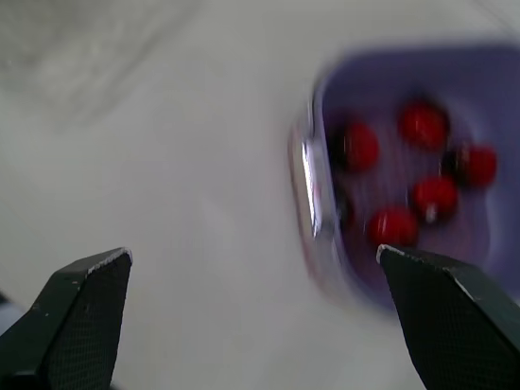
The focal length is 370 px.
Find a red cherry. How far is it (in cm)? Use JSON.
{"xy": [394, 224], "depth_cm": 23.4}
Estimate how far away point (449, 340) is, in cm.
7.1
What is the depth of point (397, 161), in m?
0.248
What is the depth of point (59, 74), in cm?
25.0
